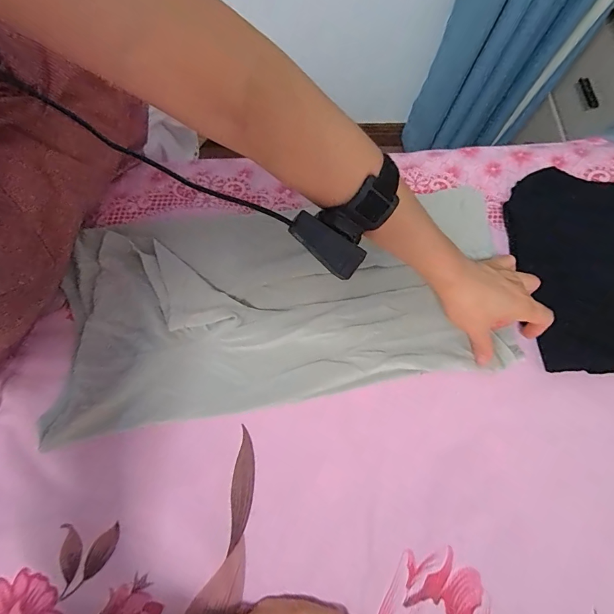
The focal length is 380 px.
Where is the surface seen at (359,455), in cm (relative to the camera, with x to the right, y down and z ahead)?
(5.7, 16.4, 41.3)

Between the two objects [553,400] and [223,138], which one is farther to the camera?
[553,400]

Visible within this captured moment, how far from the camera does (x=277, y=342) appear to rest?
435 mm

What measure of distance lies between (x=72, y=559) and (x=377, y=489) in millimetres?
315

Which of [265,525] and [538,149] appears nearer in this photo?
[265,525]

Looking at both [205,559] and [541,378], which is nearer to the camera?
[205,559]

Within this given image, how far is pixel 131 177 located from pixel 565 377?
1.999ft

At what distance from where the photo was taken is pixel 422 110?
102.8cm

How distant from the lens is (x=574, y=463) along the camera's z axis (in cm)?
41.1

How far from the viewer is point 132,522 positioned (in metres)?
0.386

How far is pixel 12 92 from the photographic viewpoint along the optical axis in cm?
38.6

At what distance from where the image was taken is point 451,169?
527mm

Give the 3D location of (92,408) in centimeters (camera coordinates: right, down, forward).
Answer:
(-22.9, 10.8, 40.0)

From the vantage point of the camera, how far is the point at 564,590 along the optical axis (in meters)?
0.373

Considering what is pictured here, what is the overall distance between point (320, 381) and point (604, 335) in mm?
335

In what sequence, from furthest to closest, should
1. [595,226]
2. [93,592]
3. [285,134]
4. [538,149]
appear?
[538,149] > [595,226] > [93,592] > [285,134]

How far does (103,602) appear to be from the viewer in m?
0.362

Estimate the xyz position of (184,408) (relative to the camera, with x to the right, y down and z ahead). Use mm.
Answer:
(-135, 111, 414)

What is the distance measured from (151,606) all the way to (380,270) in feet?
1.396

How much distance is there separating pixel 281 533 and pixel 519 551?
24.5cm

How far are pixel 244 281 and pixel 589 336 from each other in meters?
0.412

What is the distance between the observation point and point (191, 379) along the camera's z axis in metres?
0.424

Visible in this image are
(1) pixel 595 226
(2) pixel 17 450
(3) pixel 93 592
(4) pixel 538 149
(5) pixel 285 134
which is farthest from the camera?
(4) pixel 538 149
